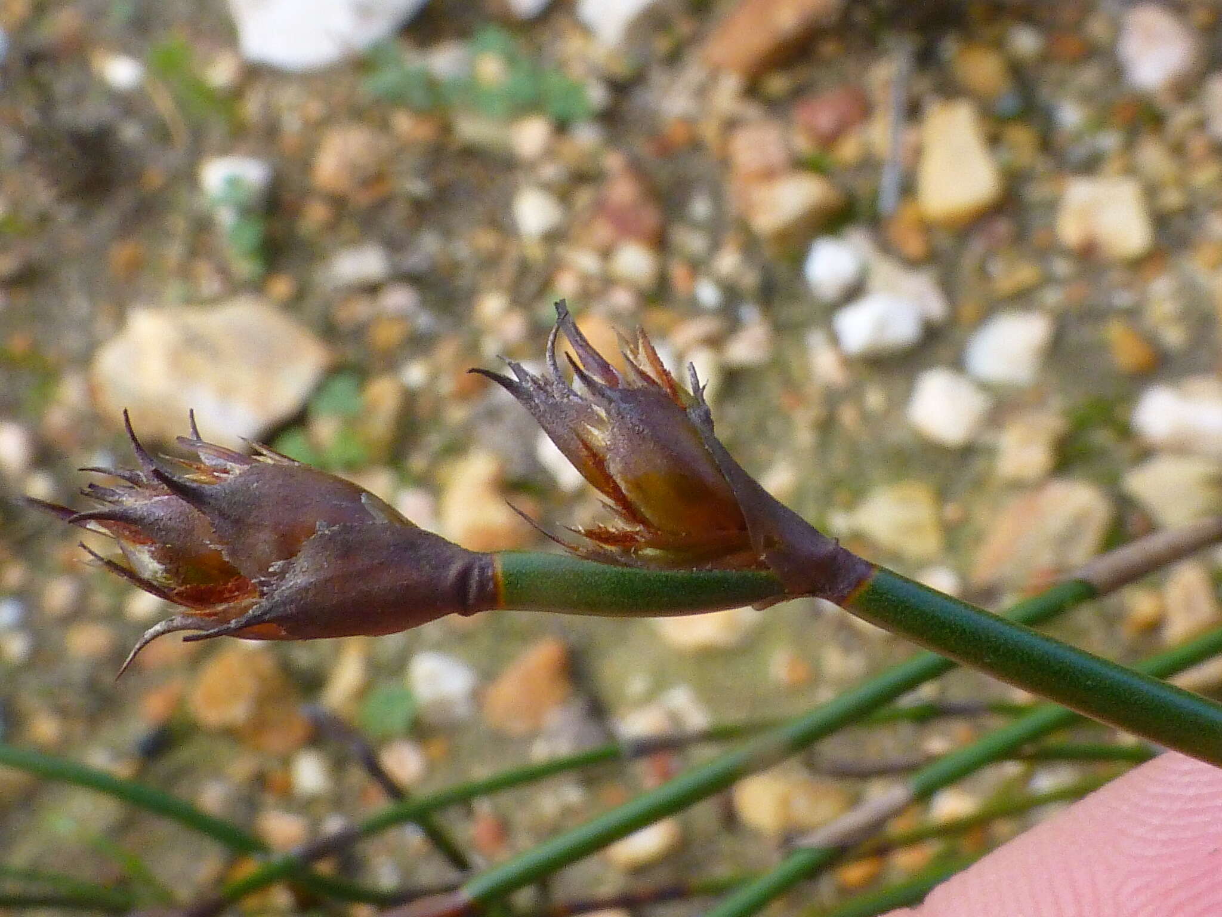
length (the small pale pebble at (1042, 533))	16 millimetres
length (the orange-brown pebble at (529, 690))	11 millimetres
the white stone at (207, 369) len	27 millimetres
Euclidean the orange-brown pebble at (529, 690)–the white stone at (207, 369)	52 millimetres
